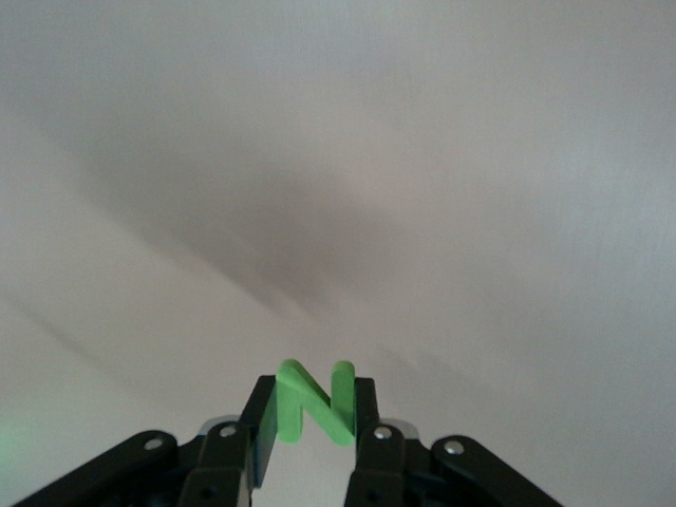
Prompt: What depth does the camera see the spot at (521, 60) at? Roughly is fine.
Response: 17 cm.

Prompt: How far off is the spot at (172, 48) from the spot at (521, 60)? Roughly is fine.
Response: 16 cm.

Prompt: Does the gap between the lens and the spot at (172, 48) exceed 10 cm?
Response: Yep.

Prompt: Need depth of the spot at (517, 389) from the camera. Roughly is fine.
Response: 22 cm.

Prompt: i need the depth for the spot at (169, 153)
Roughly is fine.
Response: 21 cm.

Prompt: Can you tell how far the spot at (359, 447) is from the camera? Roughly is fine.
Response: 12 cm.

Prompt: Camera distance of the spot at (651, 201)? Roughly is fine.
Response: 17 cm.

